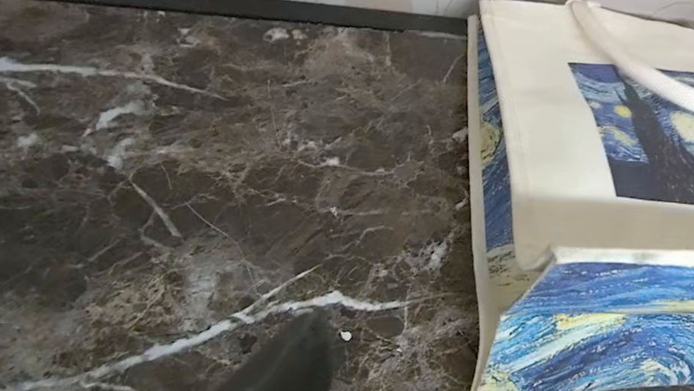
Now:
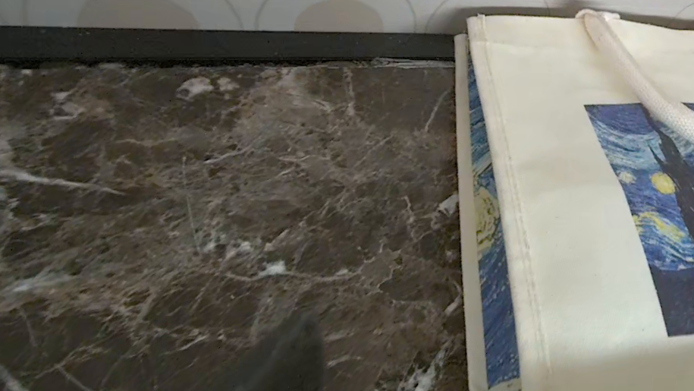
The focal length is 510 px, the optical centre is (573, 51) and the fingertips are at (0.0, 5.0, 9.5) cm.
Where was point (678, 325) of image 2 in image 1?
[624, 191]
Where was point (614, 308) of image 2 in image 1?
[579, 174]
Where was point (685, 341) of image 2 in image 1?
[628, 200]
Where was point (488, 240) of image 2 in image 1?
[490, 156]
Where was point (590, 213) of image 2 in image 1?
[566, 121]
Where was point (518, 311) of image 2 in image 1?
[511, 169]
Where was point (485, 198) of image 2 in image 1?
[488, 129]
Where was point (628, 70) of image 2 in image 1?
[604, 40]
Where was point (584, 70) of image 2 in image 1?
[570, 41]
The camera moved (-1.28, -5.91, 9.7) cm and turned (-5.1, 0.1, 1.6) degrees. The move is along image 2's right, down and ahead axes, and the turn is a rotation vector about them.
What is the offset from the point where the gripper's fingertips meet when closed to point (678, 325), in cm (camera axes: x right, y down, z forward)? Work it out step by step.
Match in image 1: (624, 191)
Lens distortion: small
With the camera's turn undone = (624, 191) rotated by (5.1, -0.1, -1.6) degrees = (625, 142)
Parallax in y = 142 - 325 = -183 px
Pixels from centre = 142 - 51 = 91 px
Depth = (focal length × move down - pixels from centre × move ahead) / parallax = (510 × (-5.91) - 91 × 9.7) / (-183) = (-3014.1 - 882.7) / (-183) = -3896.8 / (-183) = 21.3 cm
Right of the camera ≈ 4.4 cm
Down from the camera ≈ 10.7 cm
Offset = (right, down, depth) - fingertips = (4.4, 10.7, 21.3) - (0.0, 5.0, 9.5) = (4.4, 5.7, 11.8) cm
Between the fingers? no
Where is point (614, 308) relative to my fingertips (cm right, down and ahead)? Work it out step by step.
Match in image 1: (579, 174)
Lens distortion: small
With the camera's turn undone = (579, 174) rotated by (5.1, -0.1, -1.6) degrees = (581, 127)
Parallax in y = 127 - 308 = -181 px
Pixels from centre = 127 - 51 = 76 px
Depth = (focal length × move down - pixels from centre × move ahead) / parallax = (510 × (-5.91) - 76 × 9.7) / (-181) = (-3014.1 - 737.2) / (-181) = -3751.3 / (-181) = 20.7 cm
Right of the camera ≈ 1.7 cm
Down from the camera ≈ 9.8 cm
Offset = (right, down, depth) - fingertips = (1.7, 9.8, 20.7) - (0.0, 5.0, 9.5) = (1.7, 4.8, 11.2) cm
Between the fingers? no
